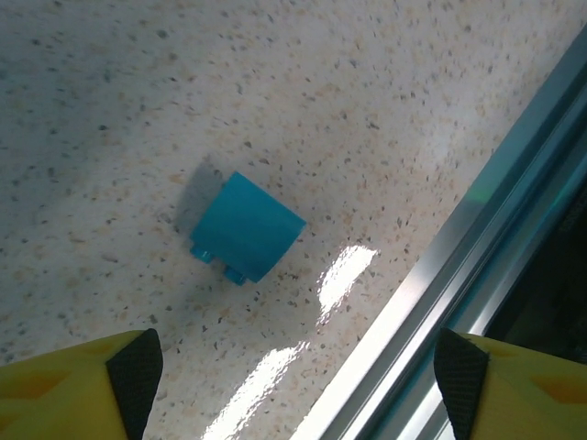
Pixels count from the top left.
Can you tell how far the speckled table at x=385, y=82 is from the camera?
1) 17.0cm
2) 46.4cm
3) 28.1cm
1
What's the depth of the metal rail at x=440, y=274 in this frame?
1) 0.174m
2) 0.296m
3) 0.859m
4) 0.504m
1
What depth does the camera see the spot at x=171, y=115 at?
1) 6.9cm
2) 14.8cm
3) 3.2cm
2
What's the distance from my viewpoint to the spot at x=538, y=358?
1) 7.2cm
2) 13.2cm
1
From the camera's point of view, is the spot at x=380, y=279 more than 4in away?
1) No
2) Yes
2
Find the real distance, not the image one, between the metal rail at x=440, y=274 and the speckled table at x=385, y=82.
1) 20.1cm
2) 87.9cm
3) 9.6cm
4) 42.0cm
3
